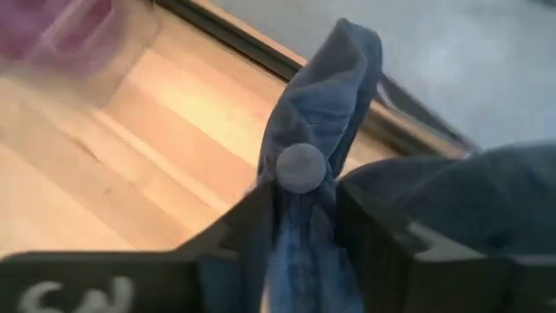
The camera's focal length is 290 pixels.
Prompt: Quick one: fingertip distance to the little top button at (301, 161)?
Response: Around 2.1 cm to the little top button at (301, 161).

